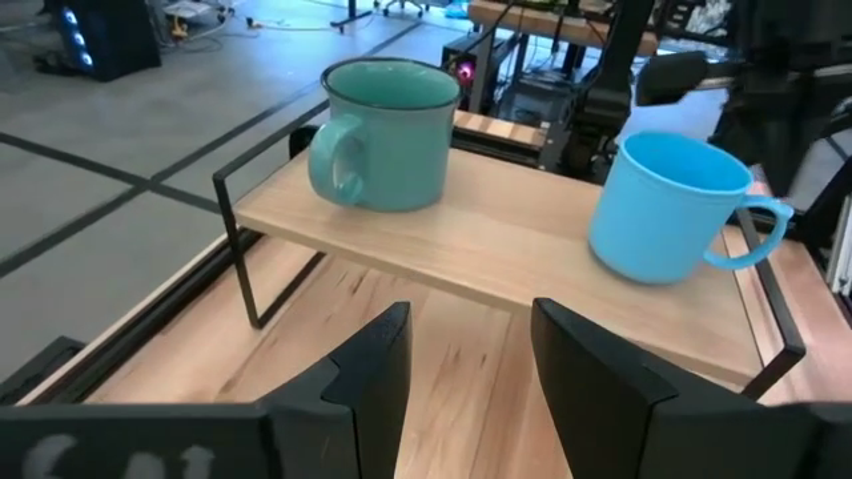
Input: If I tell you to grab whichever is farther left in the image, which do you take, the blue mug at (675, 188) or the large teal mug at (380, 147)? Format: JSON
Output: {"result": "the large teal mug"}
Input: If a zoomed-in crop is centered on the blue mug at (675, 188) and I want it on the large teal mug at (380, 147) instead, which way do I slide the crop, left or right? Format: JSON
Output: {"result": "left"}
